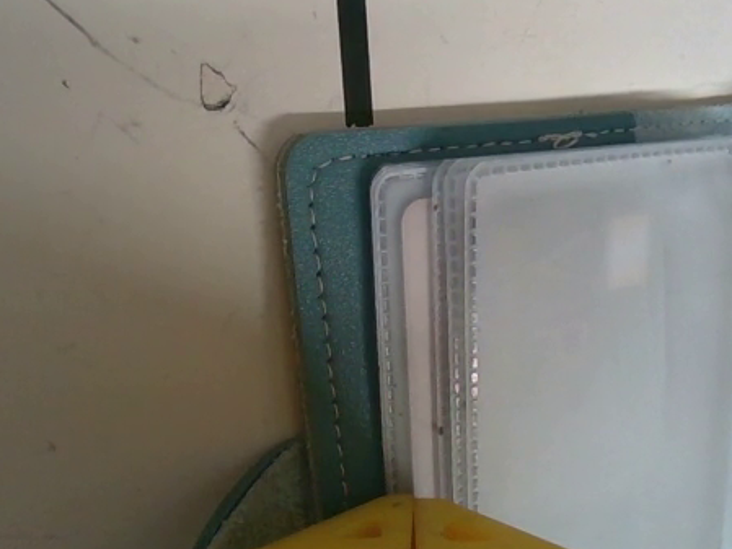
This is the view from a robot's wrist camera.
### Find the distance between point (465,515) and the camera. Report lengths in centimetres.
Estimated at 8.1 cm.

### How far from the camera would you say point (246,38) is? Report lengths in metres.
About 0.078 m.

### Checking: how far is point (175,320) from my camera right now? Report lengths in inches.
It's about 3.2 in away.

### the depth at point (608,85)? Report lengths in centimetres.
10.2 cm, roughly.

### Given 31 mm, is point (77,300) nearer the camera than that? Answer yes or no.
no

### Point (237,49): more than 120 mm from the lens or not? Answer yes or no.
no

